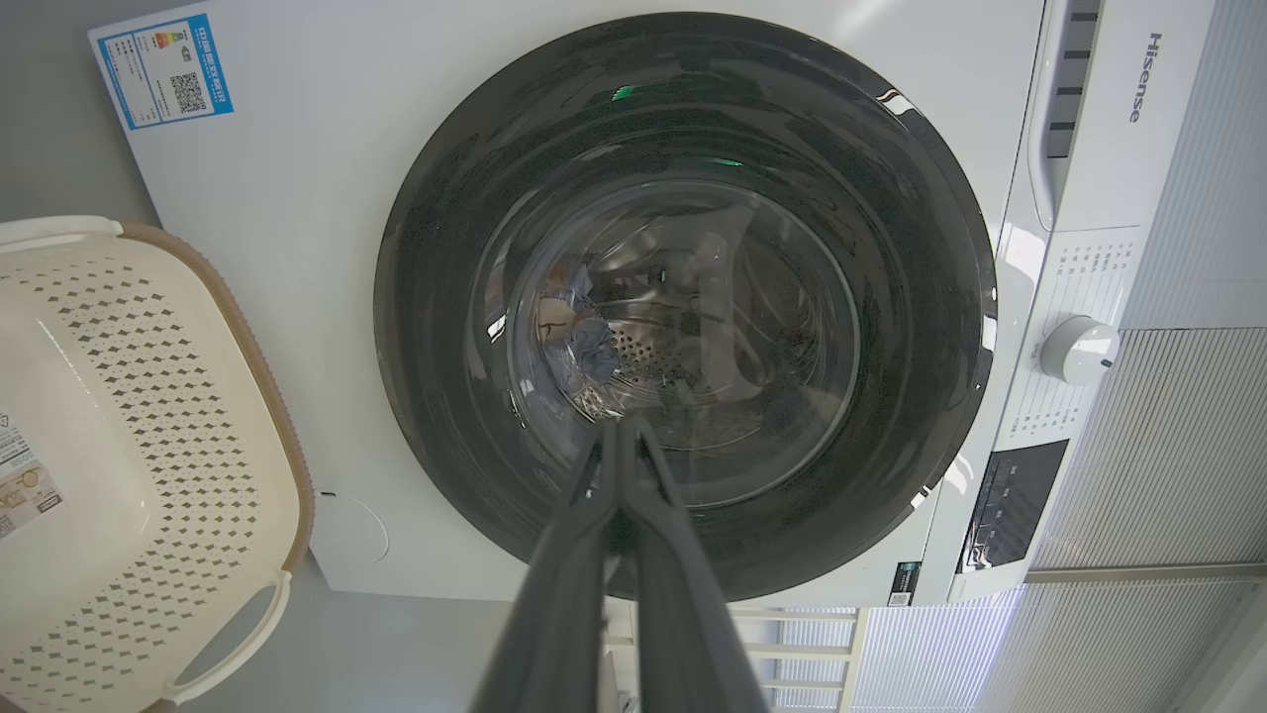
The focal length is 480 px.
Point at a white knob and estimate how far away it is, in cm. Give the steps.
Pixel: (1078, 349)
Endpoints: (1065, 382), (1091, 317)
Apparent span = sqrt((1091 - 1065)^2 + (382 - 317)^2) = 70 px
Actual span: about 5.0 cm
Depth = focal length * actual span / apparent span = 480 * 5.0 / 70 = 34.3 cm
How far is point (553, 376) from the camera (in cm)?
48.2
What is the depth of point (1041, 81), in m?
0.284
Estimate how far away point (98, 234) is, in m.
0.263
